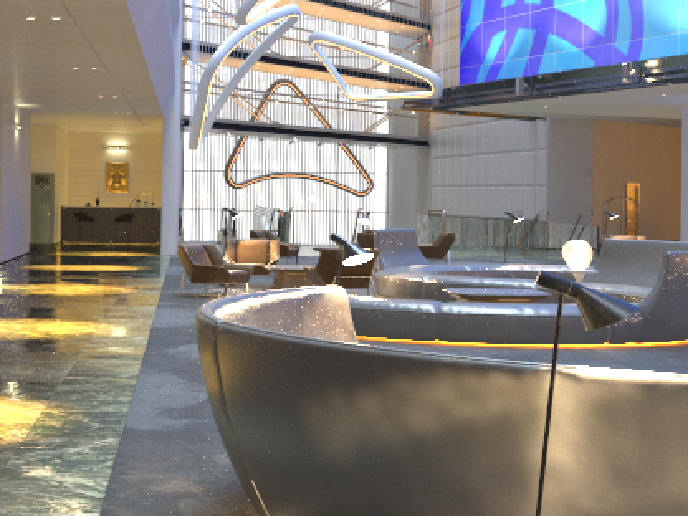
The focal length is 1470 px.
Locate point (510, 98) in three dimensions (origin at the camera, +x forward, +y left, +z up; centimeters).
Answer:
(4166, -465, 450)

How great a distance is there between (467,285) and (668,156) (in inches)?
1481

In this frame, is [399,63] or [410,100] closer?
[399,63]

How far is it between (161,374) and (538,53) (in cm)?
3109

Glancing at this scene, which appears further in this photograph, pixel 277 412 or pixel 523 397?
pixel 277 412

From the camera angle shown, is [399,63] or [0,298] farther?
[399,63]

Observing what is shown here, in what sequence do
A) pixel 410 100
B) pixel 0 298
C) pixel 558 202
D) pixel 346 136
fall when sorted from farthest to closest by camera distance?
pixel 346 136, pixel 558 202, pixel 410 100, pixel 0 298

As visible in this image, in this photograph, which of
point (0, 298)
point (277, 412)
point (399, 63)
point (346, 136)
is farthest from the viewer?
point (346, 136)

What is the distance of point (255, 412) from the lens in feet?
19.0

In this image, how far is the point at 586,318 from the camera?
15.1ft

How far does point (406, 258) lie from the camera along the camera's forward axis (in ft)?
77.4

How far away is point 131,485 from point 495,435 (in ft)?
10.5

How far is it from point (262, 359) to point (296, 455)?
15.2 inches

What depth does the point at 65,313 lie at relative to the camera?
18.2 meters

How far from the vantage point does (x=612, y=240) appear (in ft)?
64.4

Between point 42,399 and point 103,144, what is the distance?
36806 millimetres

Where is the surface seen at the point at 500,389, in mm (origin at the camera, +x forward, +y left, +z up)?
(4808, -498, -421)

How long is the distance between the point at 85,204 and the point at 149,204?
2.08 metres

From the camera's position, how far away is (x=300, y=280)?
73.6 ft

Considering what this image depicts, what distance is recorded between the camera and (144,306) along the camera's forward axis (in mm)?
19464

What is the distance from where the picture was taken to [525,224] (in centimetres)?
5310

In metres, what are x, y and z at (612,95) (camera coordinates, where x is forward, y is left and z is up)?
(38.84, -6.97, 4.26)

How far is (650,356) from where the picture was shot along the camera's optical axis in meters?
14.5
